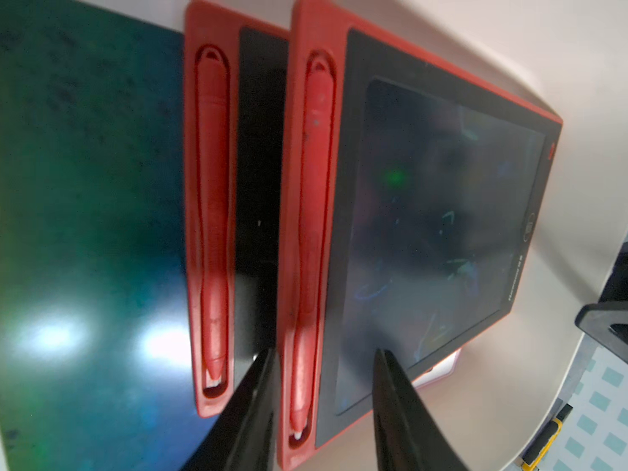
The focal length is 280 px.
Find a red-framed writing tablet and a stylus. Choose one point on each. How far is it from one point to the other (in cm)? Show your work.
Red-framed writing tablet: pixel (417, 152), depth ≈ 11.0 cm
Stylus: pixel (318, 76), depth ≈ 8.0 cm
Gap across the image ≈ 4.0 cm
Depth gap = 11.0 - 8.0 = 3.0 cm
Total distance = √(gap across the image² + depth gap²) = √(4.0² + 3.0²) = 5.0 cm
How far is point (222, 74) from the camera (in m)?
0.09
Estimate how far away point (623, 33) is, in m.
0.13
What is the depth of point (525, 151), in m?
0.16
